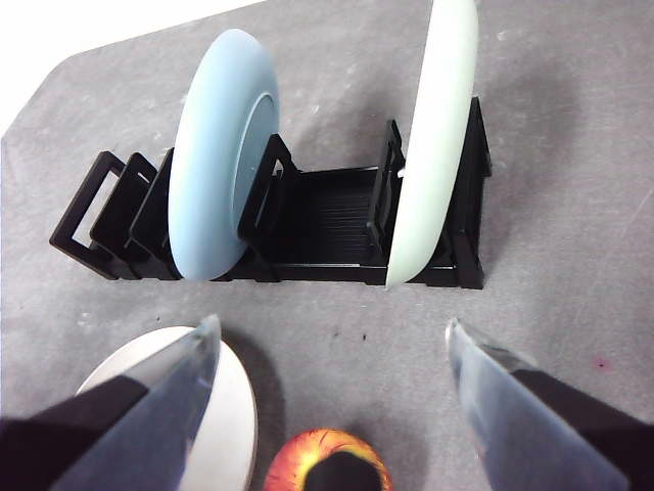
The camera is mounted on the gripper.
Prompt: To keep the pale green plate located at 439,133 in view, which half of the photo should you cover, the left or right?
Response: Left

Prompt: Is the pixel column number of the pale green plate located at 439,133 lower than that of the image's centre column?
Response: No

